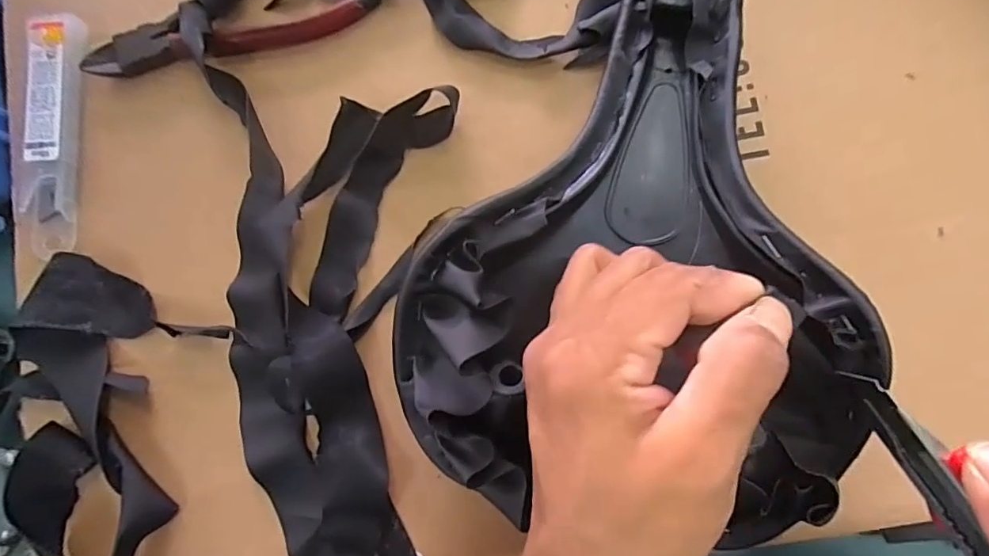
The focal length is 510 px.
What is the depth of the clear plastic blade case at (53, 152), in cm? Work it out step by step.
Edges: (57, 13), (42, 260)
Actual span ≈ 12.6 cm
Apparent span = √((57 − 42)² + (260 − 13)²) = 247 px
Distance from the camera = focal length × actual span ÷ apparent span = 510 × 12.6 ÷ 247 = 26.0 cm
